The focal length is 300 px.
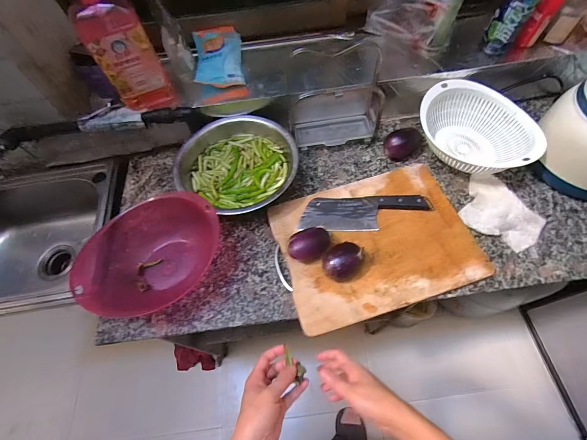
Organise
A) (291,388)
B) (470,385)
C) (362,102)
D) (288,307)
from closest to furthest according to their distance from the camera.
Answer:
(291,388) < (288,307) < (362,102) < (470,385)

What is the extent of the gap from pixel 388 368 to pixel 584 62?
115.7 centimetres

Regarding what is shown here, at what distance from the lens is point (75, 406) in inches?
46.24

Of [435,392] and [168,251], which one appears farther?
[435,392]

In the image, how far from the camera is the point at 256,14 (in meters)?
0.72

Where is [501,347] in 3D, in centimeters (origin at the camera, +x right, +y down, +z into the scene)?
(84.0, 51.4, 120.7)

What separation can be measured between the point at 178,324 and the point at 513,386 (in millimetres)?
1280

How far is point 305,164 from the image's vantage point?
2.490 ft

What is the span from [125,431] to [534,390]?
1671 millimetres

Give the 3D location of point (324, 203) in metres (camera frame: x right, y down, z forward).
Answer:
(0.071, -0.038, 0.673)

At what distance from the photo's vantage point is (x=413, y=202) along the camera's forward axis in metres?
0.65

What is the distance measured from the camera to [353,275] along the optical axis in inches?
22.50

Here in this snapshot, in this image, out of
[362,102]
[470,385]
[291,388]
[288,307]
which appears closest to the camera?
[291,388]

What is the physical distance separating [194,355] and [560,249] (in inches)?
47.54

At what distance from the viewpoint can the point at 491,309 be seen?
1.04 meters

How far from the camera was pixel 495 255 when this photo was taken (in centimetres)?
62.3

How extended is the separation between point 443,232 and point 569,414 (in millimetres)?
1039

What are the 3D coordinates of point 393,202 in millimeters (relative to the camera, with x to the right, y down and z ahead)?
(220, -38, 657)

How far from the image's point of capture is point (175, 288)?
626 mm

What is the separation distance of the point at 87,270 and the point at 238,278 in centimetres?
29.0

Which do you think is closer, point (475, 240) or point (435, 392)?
point (475, 240)

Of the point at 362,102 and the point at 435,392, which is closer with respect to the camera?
the point at 362,102

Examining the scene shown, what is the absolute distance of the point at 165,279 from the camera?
2.069ft
